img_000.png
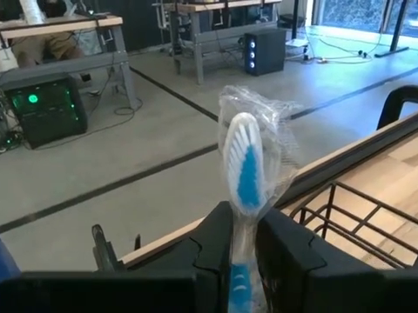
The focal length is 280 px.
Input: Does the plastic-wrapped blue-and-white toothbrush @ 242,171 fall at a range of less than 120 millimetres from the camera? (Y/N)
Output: Y
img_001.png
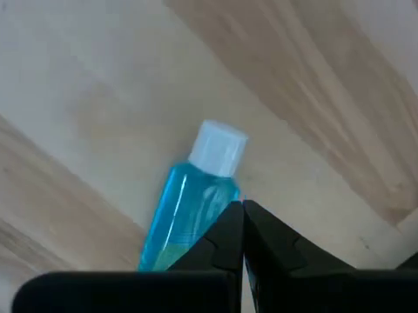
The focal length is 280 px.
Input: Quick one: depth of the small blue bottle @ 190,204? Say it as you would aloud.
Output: One hundred forty-seven millimetres
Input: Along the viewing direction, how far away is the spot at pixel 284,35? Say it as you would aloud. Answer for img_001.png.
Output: One hundred thirty millimetres
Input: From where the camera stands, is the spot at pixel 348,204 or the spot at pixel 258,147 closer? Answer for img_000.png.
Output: The spot at pixel 258,147
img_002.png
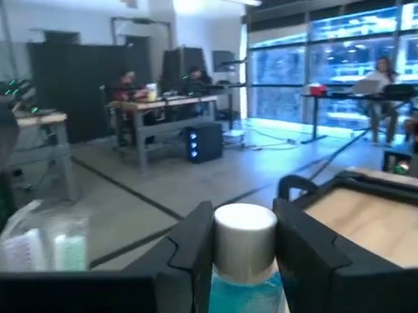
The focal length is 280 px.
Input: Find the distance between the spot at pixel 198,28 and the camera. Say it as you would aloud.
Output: Five thousand twenty-one millimetres
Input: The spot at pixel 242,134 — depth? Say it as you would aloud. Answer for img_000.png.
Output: Ninety millimetres
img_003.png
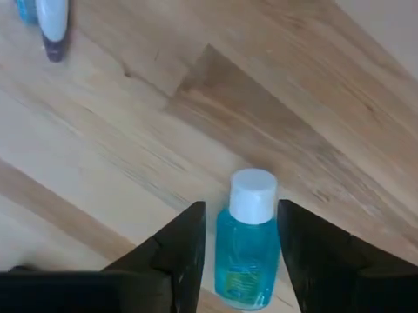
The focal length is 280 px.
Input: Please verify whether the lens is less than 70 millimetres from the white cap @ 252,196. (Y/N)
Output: N
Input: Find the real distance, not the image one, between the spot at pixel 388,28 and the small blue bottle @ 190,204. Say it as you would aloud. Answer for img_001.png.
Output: One hundred thirty-one millimetres
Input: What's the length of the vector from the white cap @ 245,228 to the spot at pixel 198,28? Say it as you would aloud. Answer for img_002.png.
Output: Five thousand four hundred forty-nine millimetres
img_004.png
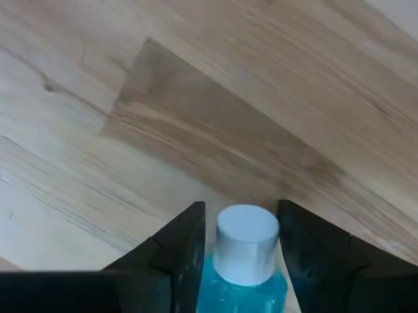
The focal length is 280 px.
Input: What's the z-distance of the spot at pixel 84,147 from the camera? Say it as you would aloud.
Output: One hundred twelve millimetres
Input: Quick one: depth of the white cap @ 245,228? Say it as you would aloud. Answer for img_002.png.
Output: Eighty-seven millimetres
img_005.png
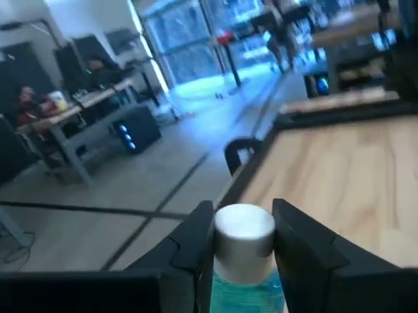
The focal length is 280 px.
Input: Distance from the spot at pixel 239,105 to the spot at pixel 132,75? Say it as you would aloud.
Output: One thousand five hundred fifty-two millimetres
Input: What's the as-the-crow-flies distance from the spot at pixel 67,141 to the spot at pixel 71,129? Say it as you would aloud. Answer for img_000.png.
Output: One hundred thirty-nine millimetres
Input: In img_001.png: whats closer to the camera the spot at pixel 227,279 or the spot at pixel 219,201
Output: The spot at pixel 227,279
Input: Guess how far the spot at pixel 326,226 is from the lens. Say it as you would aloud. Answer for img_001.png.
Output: One hundred sixty-six millimetres
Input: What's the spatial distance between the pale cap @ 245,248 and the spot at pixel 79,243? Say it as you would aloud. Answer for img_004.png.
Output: Eighty-two millimetres
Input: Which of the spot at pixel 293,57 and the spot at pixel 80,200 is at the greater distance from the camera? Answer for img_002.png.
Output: The spot at pixel 293,57
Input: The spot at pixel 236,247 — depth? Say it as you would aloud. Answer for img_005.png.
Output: Eighty-seven millimetres
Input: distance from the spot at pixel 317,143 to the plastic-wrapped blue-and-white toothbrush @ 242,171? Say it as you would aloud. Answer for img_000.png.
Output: Two thousand one hundred twenty-seven millimetres
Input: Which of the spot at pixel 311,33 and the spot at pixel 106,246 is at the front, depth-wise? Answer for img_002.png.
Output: The spot at pixel 106,246
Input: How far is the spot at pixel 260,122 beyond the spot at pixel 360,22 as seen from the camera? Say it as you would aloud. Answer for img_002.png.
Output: One thousand five hundred fifty millimetres
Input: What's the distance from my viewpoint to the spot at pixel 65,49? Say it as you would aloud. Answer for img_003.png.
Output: One hundred thirty-eight millimetres
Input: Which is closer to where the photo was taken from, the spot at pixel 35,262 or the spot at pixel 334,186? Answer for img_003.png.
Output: The spot at pixel 334,186
